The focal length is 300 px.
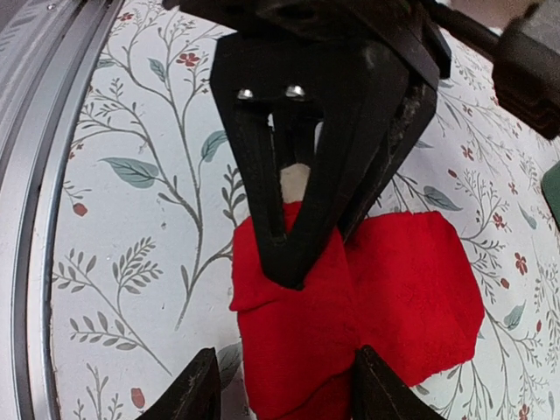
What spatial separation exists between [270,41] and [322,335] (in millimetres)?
88

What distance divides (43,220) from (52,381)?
2.90 inches

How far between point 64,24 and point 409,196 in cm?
30.7

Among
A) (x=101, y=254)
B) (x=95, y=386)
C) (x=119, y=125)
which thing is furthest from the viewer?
(x=119, y=125)

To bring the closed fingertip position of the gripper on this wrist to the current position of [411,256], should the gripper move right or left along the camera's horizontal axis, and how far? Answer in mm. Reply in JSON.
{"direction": "right", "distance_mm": 60}

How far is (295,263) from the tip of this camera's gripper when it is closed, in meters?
0.035

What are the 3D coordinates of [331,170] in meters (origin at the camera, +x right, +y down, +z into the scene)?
(0.013, -0.010, 0.077)

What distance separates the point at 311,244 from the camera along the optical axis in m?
0.089

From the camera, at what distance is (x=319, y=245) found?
9.0 centimetres

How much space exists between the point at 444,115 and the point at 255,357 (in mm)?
228

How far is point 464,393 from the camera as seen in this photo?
11.5 centimetres

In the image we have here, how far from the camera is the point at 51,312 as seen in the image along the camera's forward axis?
0.314ft

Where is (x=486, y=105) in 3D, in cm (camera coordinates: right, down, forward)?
(21.4, -10.7, 24.7)

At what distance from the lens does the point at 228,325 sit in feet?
0.370

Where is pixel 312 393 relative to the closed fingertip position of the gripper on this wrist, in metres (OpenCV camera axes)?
(0.008, 0.002, -0.017)

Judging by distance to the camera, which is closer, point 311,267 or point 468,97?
point 311,267

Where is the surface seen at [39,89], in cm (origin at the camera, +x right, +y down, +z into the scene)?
(-16.2, -7.9, 14.4)

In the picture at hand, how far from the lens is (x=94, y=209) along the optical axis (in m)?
0.121

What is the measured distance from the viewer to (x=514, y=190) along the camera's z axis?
195 millimetres

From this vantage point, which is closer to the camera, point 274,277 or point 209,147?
point 274,277

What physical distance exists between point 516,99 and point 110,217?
0.154 m

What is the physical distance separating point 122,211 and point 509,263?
0.234 meters

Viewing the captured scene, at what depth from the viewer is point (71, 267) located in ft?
0.351

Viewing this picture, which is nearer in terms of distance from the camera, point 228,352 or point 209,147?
point 228,352

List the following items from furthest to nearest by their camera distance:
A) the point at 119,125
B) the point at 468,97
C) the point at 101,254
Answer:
1. the point at 468,97
2. the point at 119,125
3. the point at 101,254

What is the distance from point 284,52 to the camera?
0.073 m

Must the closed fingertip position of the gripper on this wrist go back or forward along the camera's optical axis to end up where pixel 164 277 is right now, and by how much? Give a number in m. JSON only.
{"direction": "forward", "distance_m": 0.022}
